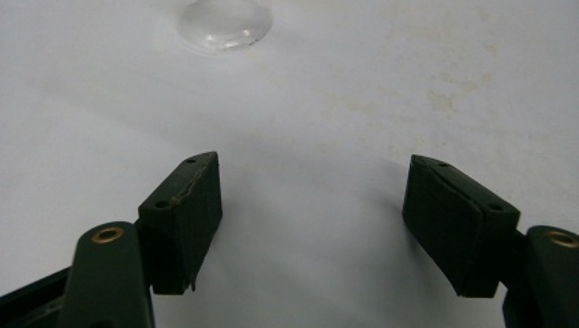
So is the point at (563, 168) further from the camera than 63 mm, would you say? Yep.
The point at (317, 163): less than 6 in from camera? Yep.
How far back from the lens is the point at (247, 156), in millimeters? 116 mm.
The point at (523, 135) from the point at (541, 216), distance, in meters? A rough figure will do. 0.04 m.
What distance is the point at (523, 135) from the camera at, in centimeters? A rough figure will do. 13 cm.
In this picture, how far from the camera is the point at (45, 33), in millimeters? 147 mm.
